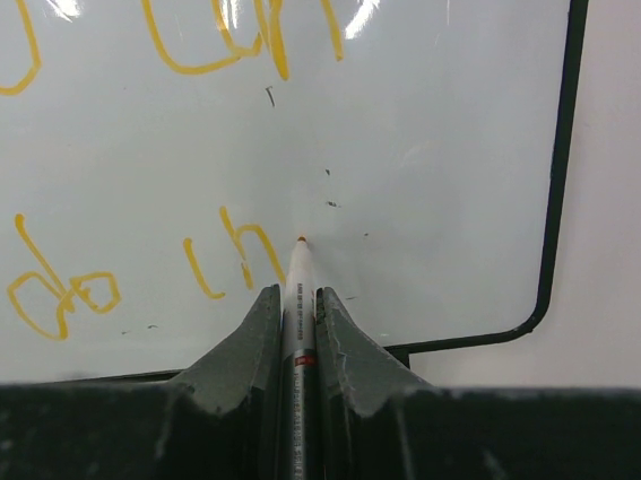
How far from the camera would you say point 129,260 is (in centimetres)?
21.6

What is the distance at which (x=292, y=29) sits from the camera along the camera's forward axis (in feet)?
0.57

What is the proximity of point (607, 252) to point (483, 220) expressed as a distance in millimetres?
124

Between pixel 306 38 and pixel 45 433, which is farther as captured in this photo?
pixel 306 38

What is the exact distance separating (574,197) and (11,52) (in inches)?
11.99

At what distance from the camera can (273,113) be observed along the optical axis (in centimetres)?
18.9

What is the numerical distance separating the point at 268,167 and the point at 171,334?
99 millimetres

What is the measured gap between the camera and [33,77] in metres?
0.18

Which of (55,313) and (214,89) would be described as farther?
(55,313)

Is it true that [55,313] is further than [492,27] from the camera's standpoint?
Yes

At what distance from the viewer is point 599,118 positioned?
0.33 metres

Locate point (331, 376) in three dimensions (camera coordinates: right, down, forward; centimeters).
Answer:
(0.2, 2.3, 8.3)

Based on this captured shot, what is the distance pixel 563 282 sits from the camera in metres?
0.28

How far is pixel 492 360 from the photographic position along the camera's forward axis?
0.26 meters

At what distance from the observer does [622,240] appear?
294 millimetres

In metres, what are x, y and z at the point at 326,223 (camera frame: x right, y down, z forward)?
(0.002, -0.007, 0.212)

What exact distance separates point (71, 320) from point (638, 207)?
1.073 feet

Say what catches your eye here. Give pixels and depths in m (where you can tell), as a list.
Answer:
- white-tipped marker [301, 268]
- whiteboard [439, 138]: 0.197 m
